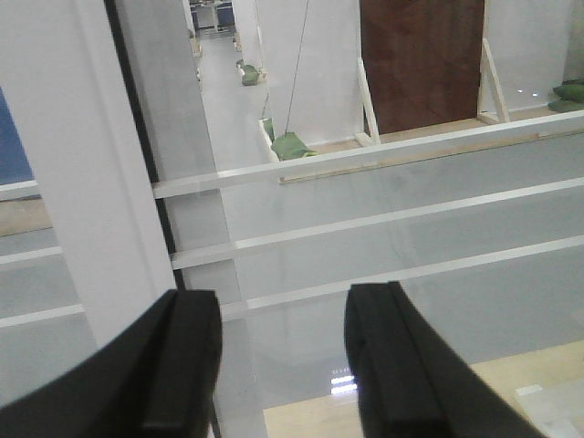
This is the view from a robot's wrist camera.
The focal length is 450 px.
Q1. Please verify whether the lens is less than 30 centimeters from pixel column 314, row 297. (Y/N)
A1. N

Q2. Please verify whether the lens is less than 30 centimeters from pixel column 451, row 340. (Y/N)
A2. N

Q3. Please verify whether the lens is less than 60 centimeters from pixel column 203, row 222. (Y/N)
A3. Y

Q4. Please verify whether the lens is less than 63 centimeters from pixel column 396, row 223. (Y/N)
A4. Y

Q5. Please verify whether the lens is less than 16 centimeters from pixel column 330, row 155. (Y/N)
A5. N

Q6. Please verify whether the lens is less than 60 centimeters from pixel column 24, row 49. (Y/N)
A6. Y

